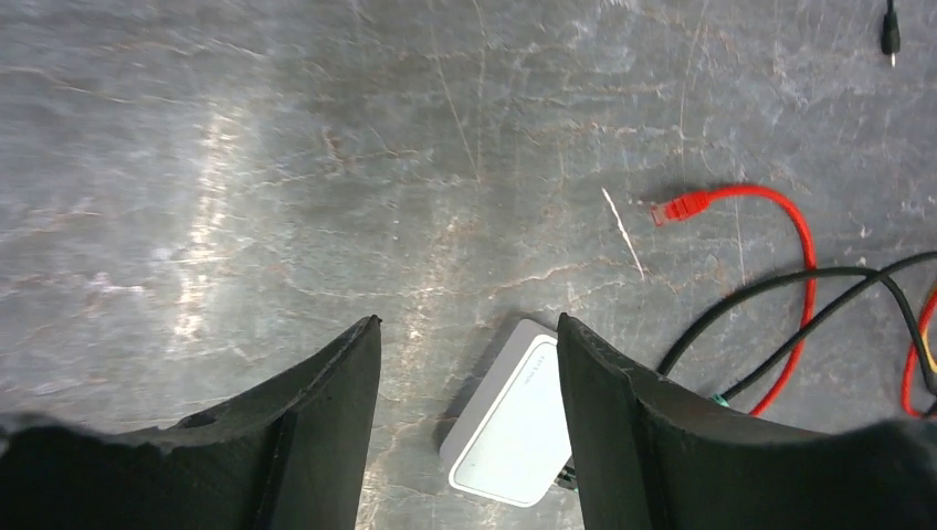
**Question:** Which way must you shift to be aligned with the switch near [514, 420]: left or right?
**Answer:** Right

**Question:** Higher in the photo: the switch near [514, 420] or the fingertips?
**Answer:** The fingertips

